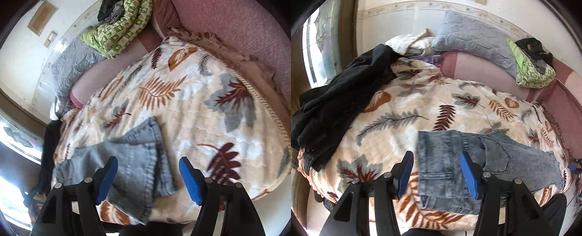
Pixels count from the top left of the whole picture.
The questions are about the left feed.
Question: The pants at pixel (127,160) is how far from the camera (millimeters)?
Answer: 239

Question: Which is at less depth: the surface at (129,196) or the surface at (70,116)?
Answer: surface at (129,196)

Question: Please report the distance between the lens and the surface at (91,54). Measure in millimeters.
Answer: 497

Question: how far between the surface at (91,54) and the pants at pixel (127,160)
Measure in millimeters.
Answer: 639

Question: At what distance from the camera does the surface at (168,37) appear (millimeters)?
Answer: 443

Question: camera to the surface at (223,51) distance pls
Measure in millimeters.
Answer: 226

Question: between the surface at (123,122) and the surface at (134,84) which is further from camera
Answer: surface at (134,84)

Question: How distant is the surface at (70,116) from the surface at (168,37) (millimeters)?
Answer: 912

